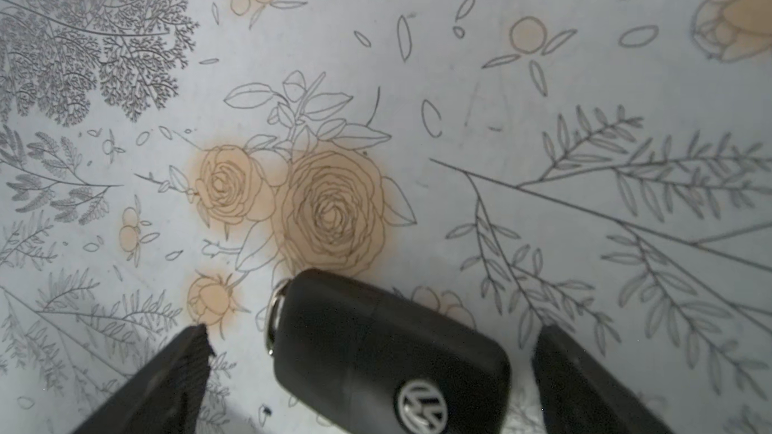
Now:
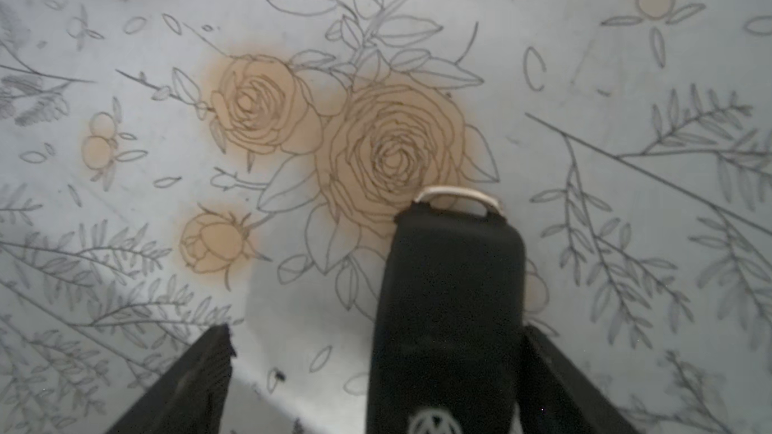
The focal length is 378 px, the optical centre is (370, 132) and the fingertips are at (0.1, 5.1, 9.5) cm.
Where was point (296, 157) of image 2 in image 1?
[258, 223]
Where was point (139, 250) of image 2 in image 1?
[161, 311]
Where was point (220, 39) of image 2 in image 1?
[197, 138]
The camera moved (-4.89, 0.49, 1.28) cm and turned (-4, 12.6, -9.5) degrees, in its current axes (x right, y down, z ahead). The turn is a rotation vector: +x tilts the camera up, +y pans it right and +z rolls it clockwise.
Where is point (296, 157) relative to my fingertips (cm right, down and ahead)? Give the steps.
In image 1: (258, 223)
Lens distortion: small
Corrected for the turn = (258, 223) rotated by (4, -12.6, 9.5) degrees = (149, 175)
Parallax in x = 149 - 296 = -147 px
Pixels from centre = 149 - 370 = -221 px
Depth = (focal length * move right - pixels from centre * move ahead) / parallax = (378 * (-4.89) - (-221) * 1.28) / (-147) = (-1848.42 - (-282.88)) / (-147) = -1565.54 / (-147) = 10.6 cm
Right of the camera = (x - centre x) * depth / focal length = (296 - 370) * 10.6 / 378 = -2.1 cm
Down from the camera = (y - centre y) * depth / focal length = (157 - 132) * 10.6 / 378 = 0.7 cm
From the fingertips = (right, down, depth) - fingertips = (-2.1, 0.7, 10.6) - (0.1, 5.1, 9.5) = (-2.2, -4.4, 1.1) cm
Between the fingers? no
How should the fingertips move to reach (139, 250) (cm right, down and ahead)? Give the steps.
In image 1: (161, 311)
Lens distortion: small
Corrected for the turn = (161, 311) rotated by (4, -12.6, 9.5) degrees = (14, 259)
Parallax in x = 14 - 139 = -125 px
Pixels from centre = 14 - 370 = -356 px
Depth = (focal length * move right - pixels from centre * move ahead) / parallax = (378 * (-4.89) - (-356) * 1.28) / (-125) = (-1848.42 - (-455.68)) / (-125) = -1392.74 / (-125) = 11.1 cm
Right of the camera ~ -6.8 cm
Down from the camera ~ 3.2 cm
From the fingertips = (right, down, depth) - fingertips = (-6.8, 3.2, 11.1) - (0.1, 5.1, 9.5) = (-6.9, -1.9, 1.6) cm
Between the fingers? no
